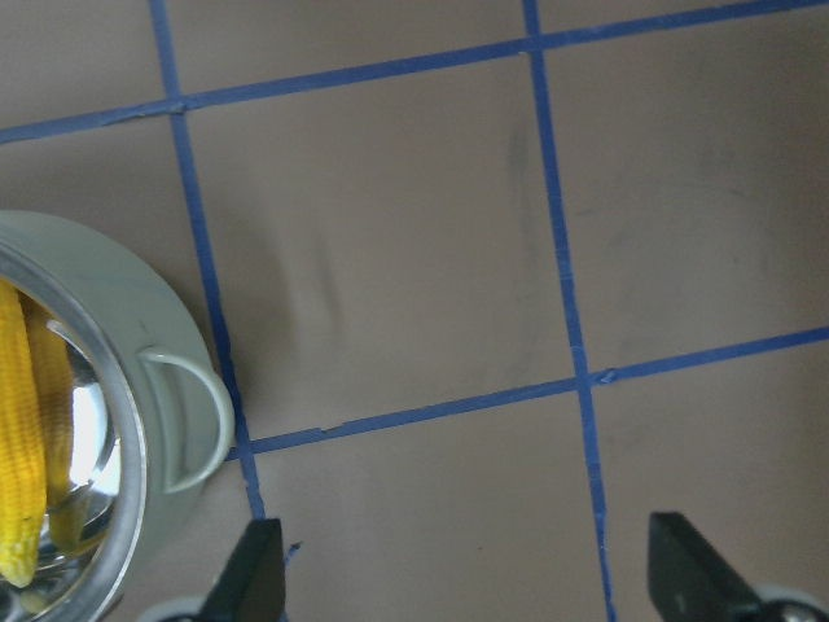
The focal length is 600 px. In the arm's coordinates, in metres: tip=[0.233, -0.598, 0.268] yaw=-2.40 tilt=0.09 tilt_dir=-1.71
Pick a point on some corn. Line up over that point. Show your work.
Corn: pixel (21, 434)
Going straight down, the gripper lands at: (410, 378)
Gap right in the image ≈ -0.224 m
Gap up in the image ≈ -0.013 m
Image right, in the arm's axes = (cos(yaw), sin(yaw)) = (cos(-2.40), sin(-2.40)) = (-0.737, -0.675)
Image up, in the arm's axes = (-sin(yaw), cos(yaw)) = (0.675, -0.737)
Move = gap right × image right + gap up × image up = -0.224 × (-0.737, -0.675) + (-0.013) × (0.675, -0.737) = (0.156, 0.161) m
Target = tip + move = (0.233, -0.598) + (0.156, 0.161) = (0.389, -0.437) m
Length of the move = √(0.156² + 0.161²) = 0.224 m
Lined up already (within 0.02 m)? 0.224 ≥ 0.02, so no
